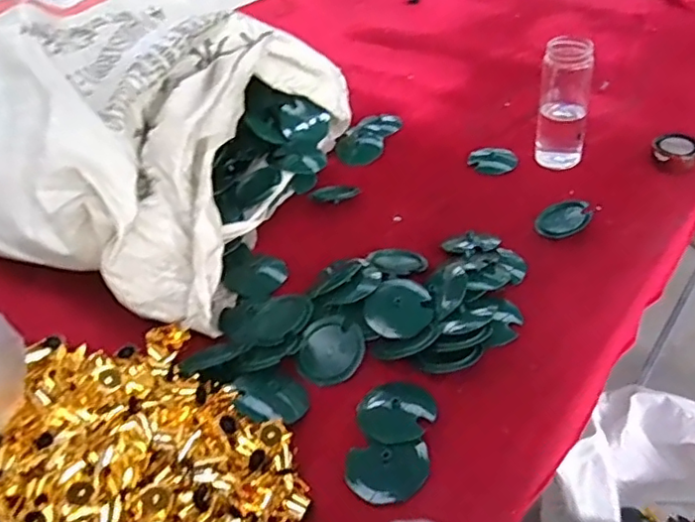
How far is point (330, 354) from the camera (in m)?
0.617
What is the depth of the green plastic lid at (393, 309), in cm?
67.6
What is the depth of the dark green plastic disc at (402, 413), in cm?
57.2
